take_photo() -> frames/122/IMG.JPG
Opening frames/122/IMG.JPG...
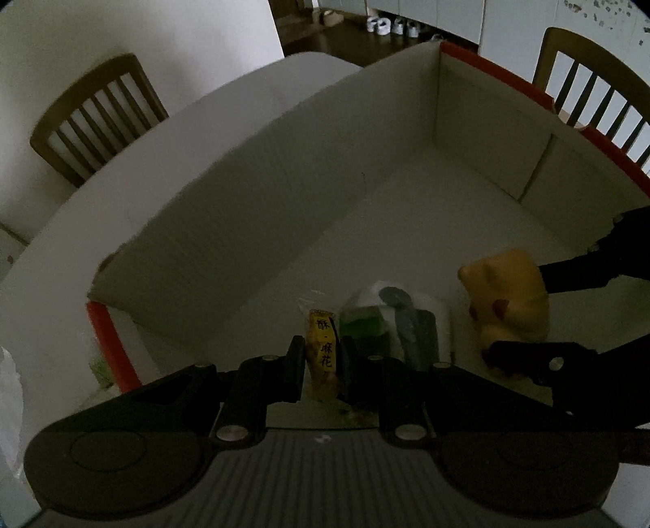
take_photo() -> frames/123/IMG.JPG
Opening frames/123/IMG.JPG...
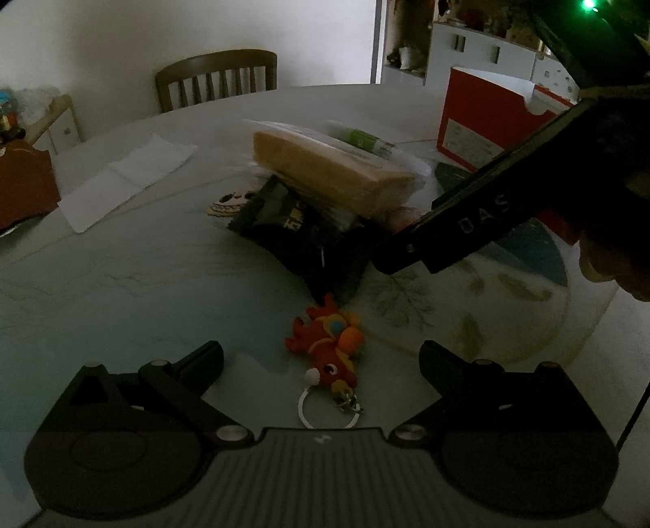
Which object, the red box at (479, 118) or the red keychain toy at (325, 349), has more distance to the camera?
the red box
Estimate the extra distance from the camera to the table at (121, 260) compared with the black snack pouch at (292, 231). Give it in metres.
0.038 meters
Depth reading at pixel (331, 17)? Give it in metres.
0.919 meters
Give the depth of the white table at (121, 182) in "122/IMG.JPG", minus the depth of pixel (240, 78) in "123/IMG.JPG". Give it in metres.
-0.630 meters
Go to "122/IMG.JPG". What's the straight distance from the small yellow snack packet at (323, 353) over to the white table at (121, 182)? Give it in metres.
0.330 meters
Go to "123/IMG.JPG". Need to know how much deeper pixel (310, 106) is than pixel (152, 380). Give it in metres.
0.337 meters
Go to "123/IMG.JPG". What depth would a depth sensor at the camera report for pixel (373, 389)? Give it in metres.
0.141 meters
